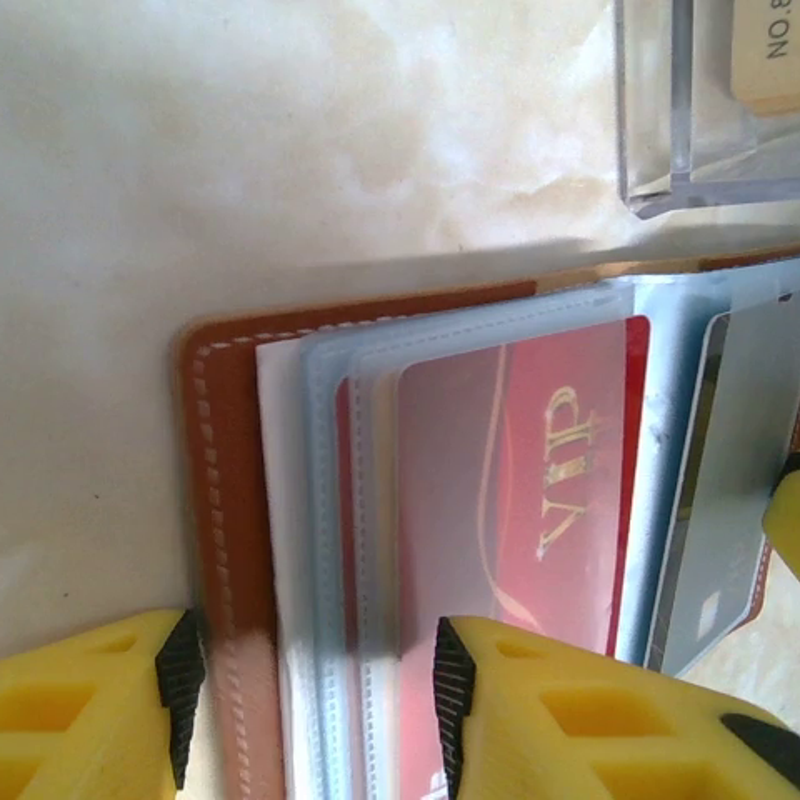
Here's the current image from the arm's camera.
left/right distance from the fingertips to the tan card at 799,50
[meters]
Maybe 0.077 meters right.
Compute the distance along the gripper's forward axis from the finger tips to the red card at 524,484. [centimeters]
Something like 1.7 centimeters.
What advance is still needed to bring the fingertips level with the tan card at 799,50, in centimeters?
Roughly 5.0 centimeters.
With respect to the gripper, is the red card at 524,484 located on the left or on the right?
From what I can see, right.
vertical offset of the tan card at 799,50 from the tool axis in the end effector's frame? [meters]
Move 0.077 meters up.
